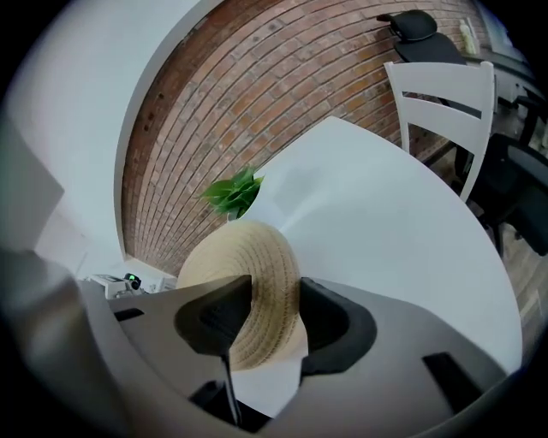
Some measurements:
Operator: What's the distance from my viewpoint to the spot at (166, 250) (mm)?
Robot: 1290
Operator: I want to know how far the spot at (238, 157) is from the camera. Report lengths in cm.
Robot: 63.2
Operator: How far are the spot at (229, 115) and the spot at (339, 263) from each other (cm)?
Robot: 68.1
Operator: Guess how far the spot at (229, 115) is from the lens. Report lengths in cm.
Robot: 48.3
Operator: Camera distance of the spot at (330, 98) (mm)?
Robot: 440
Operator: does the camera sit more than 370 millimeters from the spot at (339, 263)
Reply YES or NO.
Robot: NO.
